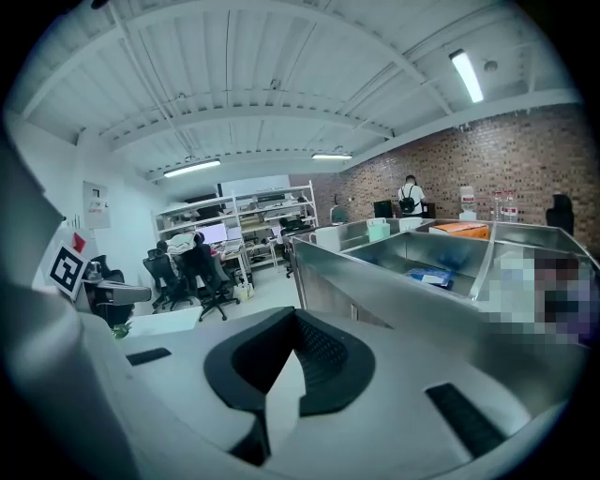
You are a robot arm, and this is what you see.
Input: If you measured from the camera, would the spot at <401, 196> or the spot at <418, 301> be closer?
[A] the spot at <418, 301> [B] the spot at <401, 196>
Output: A
Input: Estimate depth: the spot at <332, 290>.
[A] 45cm [B] 65cm [C] 31cm [D] 94cm
Output: C
Input: The spot at <243, 208> and the spot at <401, 196>: distance?
[A] 335cm [B] 617cm
Output: A
Input: Length of the straight line joining the spot at <202, 235> and the spot at <418, 301>?
[A] 395cm [B] 214cm
Output: B
Input: Which is the more distant of the spot at <286, 124> and the spot at <202, 235>?
[A] the spot at <286, 124> [B] the spot at <202, 235>
Output: A
Input: What's the 3D distance the spot at <332, 290> to the spot at <286, 124>?
[A] 964cm [B] 1750cm [C] 292cm [D] 531cm
Output: C
